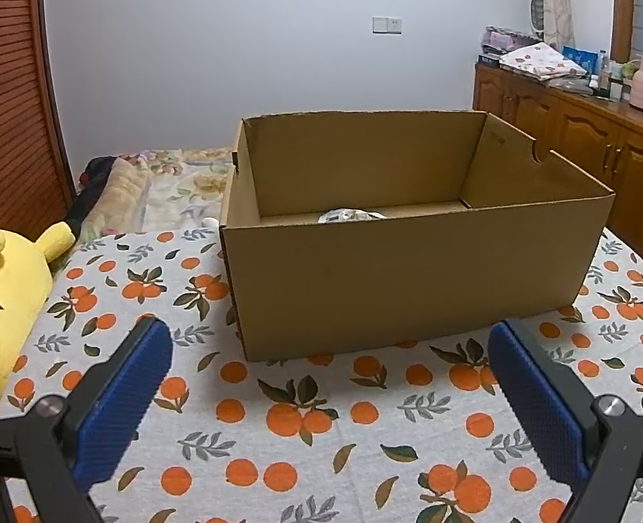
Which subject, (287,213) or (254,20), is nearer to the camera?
(287,213)

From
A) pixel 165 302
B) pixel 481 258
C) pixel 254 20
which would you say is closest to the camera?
pixel 481 258

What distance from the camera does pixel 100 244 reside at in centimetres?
42.5

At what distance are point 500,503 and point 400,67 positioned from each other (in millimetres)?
2212

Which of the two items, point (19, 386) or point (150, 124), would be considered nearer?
point (19, 386)

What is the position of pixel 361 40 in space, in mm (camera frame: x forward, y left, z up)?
(1878, -212, 1173)

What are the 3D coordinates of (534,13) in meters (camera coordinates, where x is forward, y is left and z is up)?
(1.798, -1.308, 1.462)

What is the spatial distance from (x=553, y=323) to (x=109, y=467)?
1.154 feet

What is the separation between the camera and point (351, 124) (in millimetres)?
426

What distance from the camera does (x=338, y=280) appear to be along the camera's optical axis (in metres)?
0.253

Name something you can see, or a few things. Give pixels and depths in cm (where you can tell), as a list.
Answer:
- open cardboard box [412,258]: 25.1 cm
- white snack wrapper [351,215]
- orange-print cloth [335,458]: 23.0 cm

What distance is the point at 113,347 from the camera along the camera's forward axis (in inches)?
11.78

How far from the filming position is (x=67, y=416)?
67mm

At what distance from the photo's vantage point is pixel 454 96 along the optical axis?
2.153m

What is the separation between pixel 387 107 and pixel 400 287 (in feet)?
6.884

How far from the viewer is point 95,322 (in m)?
0.321

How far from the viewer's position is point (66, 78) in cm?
166.6

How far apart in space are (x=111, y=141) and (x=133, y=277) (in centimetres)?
197.0
